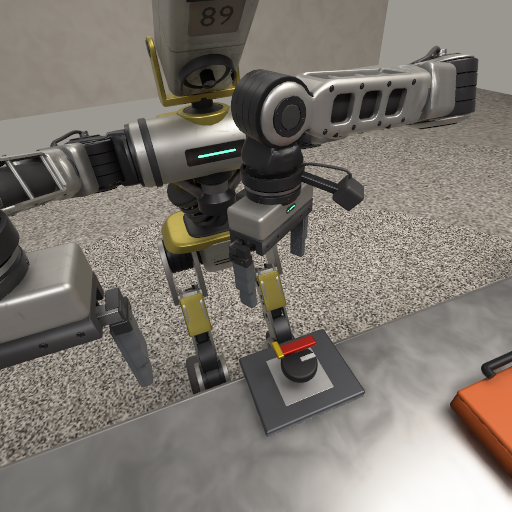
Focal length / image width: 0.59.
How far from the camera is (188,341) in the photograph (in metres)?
1.572

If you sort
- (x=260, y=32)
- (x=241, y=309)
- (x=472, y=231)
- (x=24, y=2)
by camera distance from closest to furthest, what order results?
(x=241, y=309)
(x=472, y=231)
(x=24, y=2)
(x=260, y=32)

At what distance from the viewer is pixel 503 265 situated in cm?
184.7

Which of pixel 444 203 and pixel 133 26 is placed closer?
pixel 444 203

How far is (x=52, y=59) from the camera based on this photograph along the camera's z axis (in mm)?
5114

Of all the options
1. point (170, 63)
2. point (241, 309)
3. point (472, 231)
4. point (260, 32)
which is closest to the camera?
point (170, 63)

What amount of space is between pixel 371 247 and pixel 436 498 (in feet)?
5.985

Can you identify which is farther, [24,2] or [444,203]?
[24,2]

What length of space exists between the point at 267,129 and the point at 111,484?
0.443 meters

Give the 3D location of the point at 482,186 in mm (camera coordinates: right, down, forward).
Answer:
(1866, -573, 2576)

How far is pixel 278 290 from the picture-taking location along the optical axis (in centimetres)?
95.7

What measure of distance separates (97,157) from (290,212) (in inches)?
15.37

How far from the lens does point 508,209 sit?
2.294 meters

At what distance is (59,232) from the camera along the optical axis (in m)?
2.444

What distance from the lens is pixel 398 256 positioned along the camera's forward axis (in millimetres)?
1969

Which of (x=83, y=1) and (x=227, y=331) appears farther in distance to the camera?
(x=83, y=1)

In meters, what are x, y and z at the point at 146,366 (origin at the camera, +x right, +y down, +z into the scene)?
(-0.088, 0.089, 0.251)

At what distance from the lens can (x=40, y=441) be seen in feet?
4.086

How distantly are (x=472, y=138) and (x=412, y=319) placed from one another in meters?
3.781

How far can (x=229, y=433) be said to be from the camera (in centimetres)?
41.6

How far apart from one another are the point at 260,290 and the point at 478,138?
365.0 cm

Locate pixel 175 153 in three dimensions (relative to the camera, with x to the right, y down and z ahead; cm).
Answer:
(-14.6, -18.7, 56.9)

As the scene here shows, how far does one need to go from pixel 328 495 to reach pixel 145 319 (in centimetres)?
151.0
